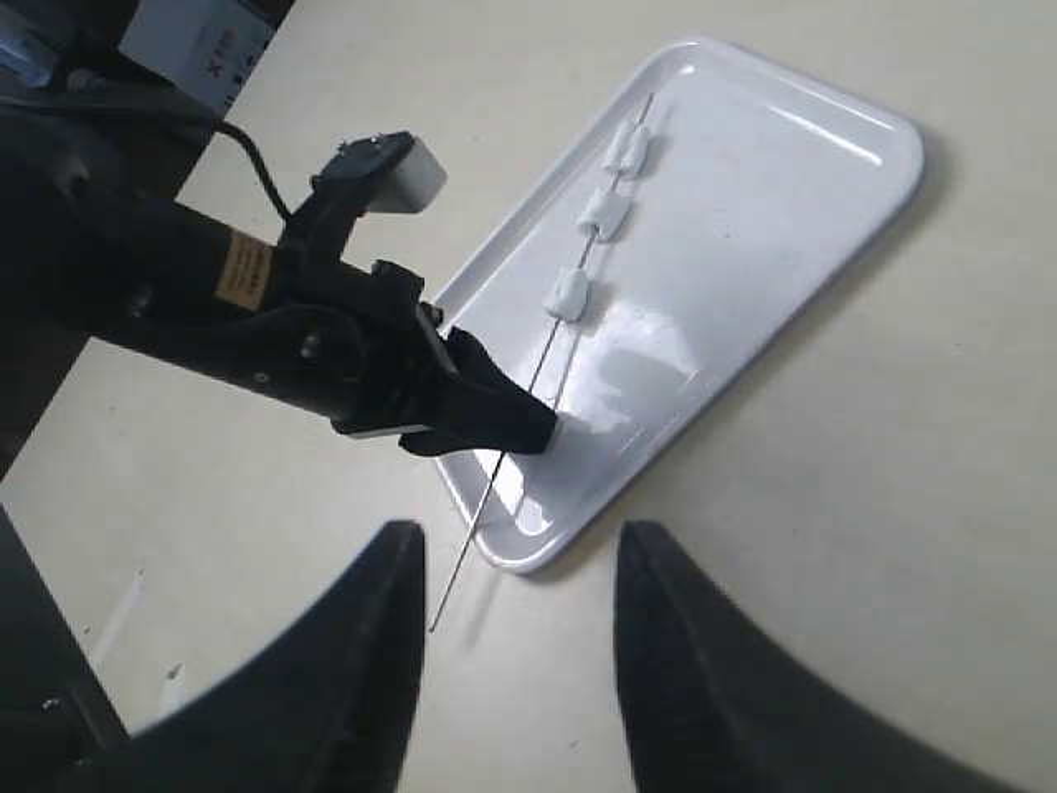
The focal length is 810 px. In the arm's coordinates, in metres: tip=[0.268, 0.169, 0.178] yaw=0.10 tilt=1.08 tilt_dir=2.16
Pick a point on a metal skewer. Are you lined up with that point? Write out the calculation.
Metal skewer: pixel (489, 486)
Spot straight below the gripper: (928, 724)
Error right in the picture ≈ -0.174 m
Error up in the picture ≈ 0.117 m
Picture right, in the arm's axes = (cos(yaw), sin(yaw)) = (cos(0.10), sin(0.10)) = (0.995, 0.100)
Picture up, in the arm's axes = (-sin(yaw), cos(yaw)) = (-0.100, 0.995)
Move = error right × picture right + error up × picture up = -0.174 × (0.995, 0.100) + 0.117 × (-0.100, 0.995) = (-0.185, 0.099) m
New position = tip + move = (0.268, 0.169) + (-0.185, 0.099) = (0.083, 0.268) m
Length of the move = √((-0.185)² + 0.099²) = 0.210 m
Lined up (within 0.02 m)? 0.210 ≥ 0.02, so no
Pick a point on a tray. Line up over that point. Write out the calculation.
Tray: pixel (772, 174)
Spot straight below the gripper: (928, 724)
Error right in the picture ≈ -0.014 m
Error up in the picture ≈ 0.232 m
Picture right, in the arm's axes = (cos(yaw), sin(yaw)) = (cos(0.10), sin(0.10)) = (0.995, 0.100)
Picture up, in the arm's axes = (-sin(yaw), cos(yaw)) = (-0.100, 0.995)
Move = error right × picture right + error up × picture up = -0.014 × (0.995, 0.100) + 0.232 × (-0.100, 0.995) = (-0.037, 0.229) m
New position = tip + move = (0.268, 0.169) + (-0.037, 0.229) = (0.231, 0.398) m
Length of the move = √((-0.037)² + 0.229²) = 0.232 m
Lined up before moving (within 0.02 m)? 0.232 ≥ 0.02, so no
